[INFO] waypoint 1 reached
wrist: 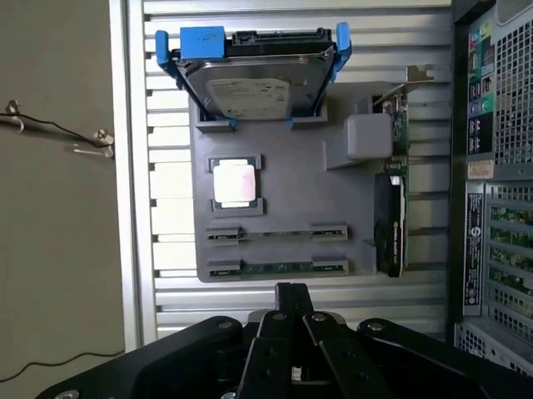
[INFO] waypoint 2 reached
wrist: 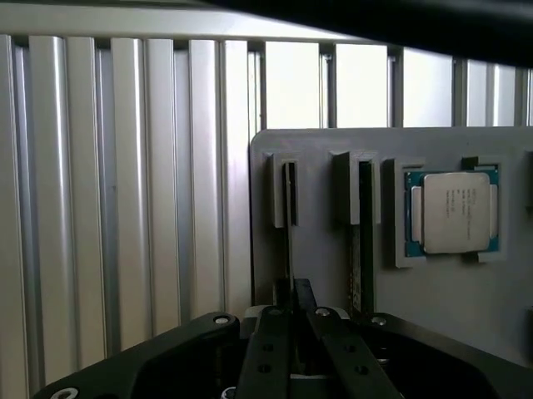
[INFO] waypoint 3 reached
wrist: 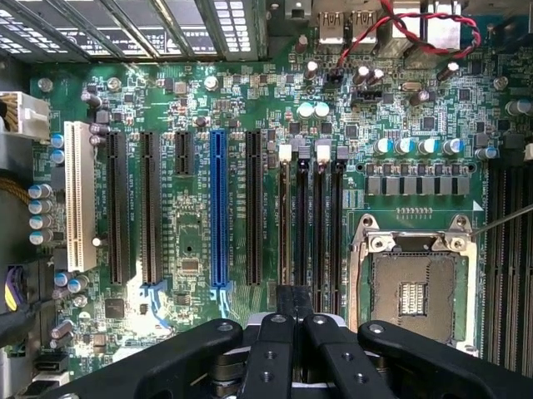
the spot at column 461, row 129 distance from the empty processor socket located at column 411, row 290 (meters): 0.10
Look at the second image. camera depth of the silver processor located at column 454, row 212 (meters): 0.17
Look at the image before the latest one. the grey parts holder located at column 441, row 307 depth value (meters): 0.18
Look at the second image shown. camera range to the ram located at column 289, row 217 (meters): 0.15
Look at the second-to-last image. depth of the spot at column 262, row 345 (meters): 0.09
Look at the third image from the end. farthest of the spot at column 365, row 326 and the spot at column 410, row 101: spot at column 410, row 101
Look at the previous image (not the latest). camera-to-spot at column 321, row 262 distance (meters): 0.18
